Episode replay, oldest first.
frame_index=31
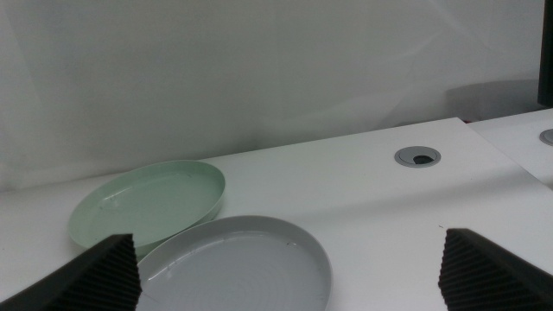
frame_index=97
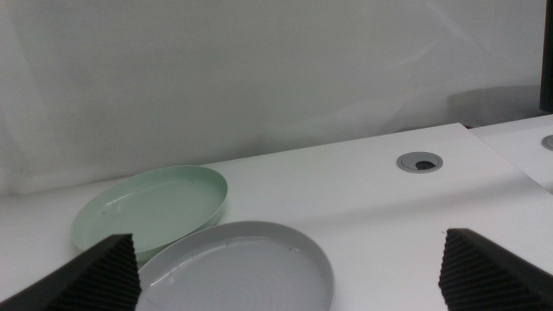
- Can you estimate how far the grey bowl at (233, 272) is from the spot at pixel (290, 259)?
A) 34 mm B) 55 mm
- B
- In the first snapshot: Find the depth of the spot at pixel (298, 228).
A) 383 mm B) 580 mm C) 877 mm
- A
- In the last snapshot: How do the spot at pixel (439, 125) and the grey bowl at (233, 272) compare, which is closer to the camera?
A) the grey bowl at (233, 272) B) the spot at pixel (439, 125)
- A
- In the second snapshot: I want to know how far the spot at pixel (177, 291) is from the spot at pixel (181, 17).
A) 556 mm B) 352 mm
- B
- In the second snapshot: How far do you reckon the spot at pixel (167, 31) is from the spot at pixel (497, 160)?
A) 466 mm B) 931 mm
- A
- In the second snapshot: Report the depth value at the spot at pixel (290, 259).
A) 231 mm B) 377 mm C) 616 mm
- B
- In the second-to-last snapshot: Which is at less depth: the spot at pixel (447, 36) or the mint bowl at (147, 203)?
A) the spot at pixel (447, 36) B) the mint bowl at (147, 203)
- B
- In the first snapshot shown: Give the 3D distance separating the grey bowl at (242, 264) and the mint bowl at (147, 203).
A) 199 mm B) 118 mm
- A
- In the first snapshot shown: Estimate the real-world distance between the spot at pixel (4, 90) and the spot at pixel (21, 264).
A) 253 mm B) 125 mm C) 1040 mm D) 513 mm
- A
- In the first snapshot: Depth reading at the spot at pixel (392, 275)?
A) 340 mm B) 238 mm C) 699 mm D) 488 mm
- A
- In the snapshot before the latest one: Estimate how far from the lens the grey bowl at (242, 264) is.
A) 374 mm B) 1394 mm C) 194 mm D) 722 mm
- A
